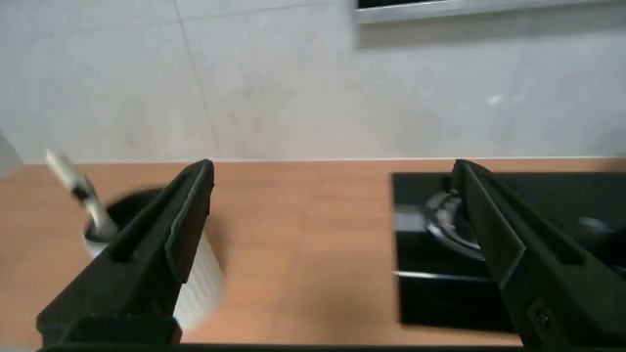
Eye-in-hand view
Prompt: Which one's nearer, point (361,155) or point (288,284)?
Response: point (288,284)

Prompt: Between point (347,277) and point (582,82), what's closest to the camera?
Response: point (347,277)

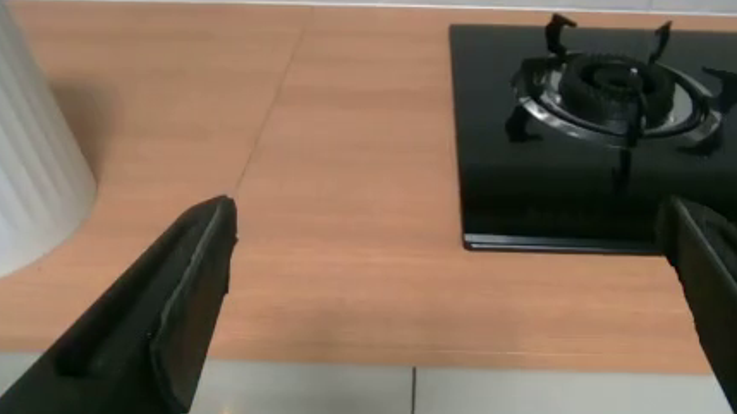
Prompt: Which one's nearer, point (349,212) or point (404,24)?
Response: point (349,212)

Prompt: Between point (698,145) and point (83,98), what's closest to the camera?
Response: point (698,145)

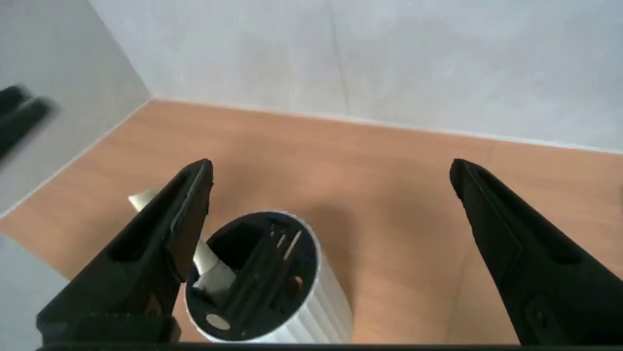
Prompt: Which one's nearer, point (460,45) or point (352,80)?
Response: point (460,45)

Prompt: Between point (367,273) and point (259,63), what's closest to the camera?
Response: point (367,273)

